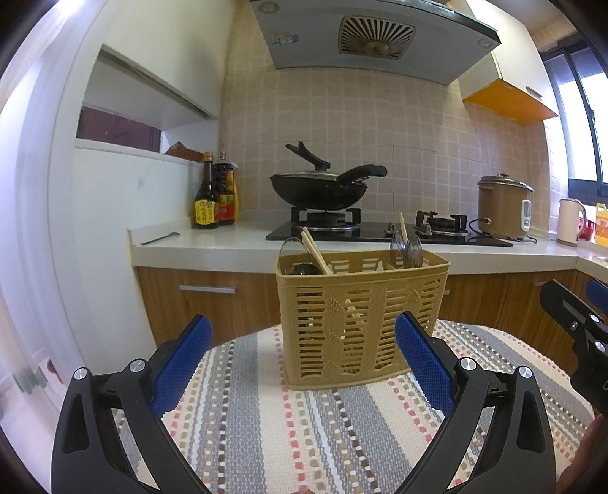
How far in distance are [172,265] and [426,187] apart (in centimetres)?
104.8

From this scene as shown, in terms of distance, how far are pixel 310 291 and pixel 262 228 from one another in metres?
0.56

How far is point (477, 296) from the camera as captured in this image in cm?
45.9

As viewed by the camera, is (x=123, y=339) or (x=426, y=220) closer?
(x=123, y=339)

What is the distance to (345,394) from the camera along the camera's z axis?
226mm

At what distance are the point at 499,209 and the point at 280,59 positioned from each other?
3.670ft

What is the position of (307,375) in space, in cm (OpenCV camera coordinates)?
(0.4, 13.7, 23.4)

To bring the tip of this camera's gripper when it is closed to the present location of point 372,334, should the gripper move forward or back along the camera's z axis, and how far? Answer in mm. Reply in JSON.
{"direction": "forward", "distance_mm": 92}

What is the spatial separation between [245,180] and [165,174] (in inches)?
17.16

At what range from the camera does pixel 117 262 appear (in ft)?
1.39

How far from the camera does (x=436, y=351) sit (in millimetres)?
74

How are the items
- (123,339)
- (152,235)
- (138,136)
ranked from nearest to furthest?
1. (123,339)
2. (152,235)
3. (138,136)

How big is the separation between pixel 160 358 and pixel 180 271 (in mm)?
468

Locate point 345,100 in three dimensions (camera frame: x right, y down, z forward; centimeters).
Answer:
(18.9, -69.0, 89.1)

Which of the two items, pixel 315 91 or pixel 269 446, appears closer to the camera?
pixel 269 446

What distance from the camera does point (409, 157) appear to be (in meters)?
0.93

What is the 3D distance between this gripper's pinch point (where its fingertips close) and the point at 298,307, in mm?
80

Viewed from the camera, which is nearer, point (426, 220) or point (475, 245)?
point (475, 245)

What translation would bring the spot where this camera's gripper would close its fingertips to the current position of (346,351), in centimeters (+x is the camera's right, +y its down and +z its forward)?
(4.5, 6.9, 9.6)

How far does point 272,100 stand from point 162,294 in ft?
3.04

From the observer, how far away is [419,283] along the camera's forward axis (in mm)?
213

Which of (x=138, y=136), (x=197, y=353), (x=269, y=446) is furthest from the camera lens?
(x=138, y=136)

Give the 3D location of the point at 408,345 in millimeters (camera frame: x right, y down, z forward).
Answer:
(47, 43, 93)

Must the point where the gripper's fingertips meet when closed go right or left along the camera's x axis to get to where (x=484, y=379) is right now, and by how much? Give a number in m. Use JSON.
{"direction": "right", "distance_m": 0.061}

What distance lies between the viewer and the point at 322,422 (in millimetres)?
189

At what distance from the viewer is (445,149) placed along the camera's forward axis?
0.90 m

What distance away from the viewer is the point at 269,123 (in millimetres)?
937
